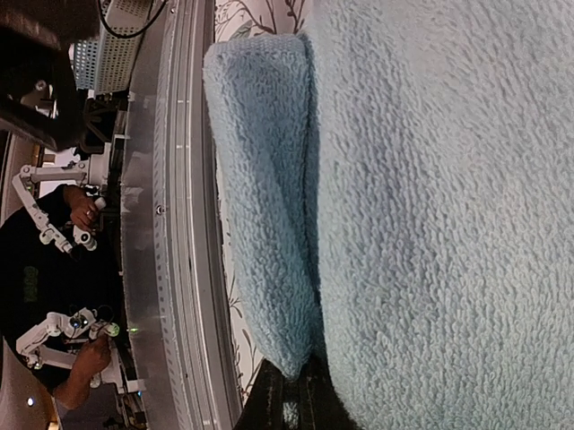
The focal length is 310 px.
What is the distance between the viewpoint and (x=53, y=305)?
2.371 feet

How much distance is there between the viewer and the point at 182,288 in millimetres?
234

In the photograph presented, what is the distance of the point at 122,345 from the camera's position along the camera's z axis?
29.90 inches

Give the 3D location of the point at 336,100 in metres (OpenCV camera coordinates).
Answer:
(0.014, -0.033, 0.085)

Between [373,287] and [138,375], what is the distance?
644 mm

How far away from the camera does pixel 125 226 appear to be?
1.827 ft

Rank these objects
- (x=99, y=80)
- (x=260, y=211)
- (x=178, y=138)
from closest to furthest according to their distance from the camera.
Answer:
1. (x=260, y=211)
2. (x=178, y=138)
3. (x=99, y=80)

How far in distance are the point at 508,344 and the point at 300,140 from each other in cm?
8.3

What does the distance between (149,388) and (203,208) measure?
395 millimetres

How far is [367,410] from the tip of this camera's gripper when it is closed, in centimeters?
3.4

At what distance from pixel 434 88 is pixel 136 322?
546 mm

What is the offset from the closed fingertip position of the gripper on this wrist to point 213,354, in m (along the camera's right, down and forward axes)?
(-0.054, 0.047, 0.103)

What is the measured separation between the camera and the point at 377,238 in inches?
3.00

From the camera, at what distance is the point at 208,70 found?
9.3 cm

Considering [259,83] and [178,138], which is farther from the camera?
[178,138]

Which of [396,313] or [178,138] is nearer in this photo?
[396,313]

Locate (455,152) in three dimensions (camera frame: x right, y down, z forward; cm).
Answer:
(3.8, -1.4, 6.2)

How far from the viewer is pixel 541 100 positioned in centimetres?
4.2

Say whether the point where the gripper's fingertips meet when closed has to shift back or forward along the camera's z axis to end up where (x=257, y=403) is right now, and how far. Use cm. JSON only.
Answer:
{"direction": "back", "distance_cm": 2.8}

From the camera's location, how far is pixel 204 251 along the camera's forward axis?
0.212 metres

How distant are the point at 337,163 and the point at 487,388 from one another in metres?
0.072

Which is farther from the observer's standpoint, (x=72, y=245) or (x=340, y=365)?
(x=72, y=245)

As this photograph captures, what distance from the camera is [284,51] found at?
0.310 ft

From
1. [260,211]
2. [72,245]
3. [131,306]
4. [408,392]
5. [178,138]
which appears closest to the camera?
[408,392]

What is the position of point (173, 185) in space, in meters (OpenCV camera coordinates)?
(-0.101, -0.024, 0.256)

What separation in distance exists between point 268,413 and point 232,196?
60 millimetres

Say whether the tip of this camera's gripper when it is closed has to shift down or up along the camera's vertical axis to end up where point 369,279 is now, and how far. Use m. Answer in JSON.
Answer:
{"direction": "up", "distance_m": 0.035}
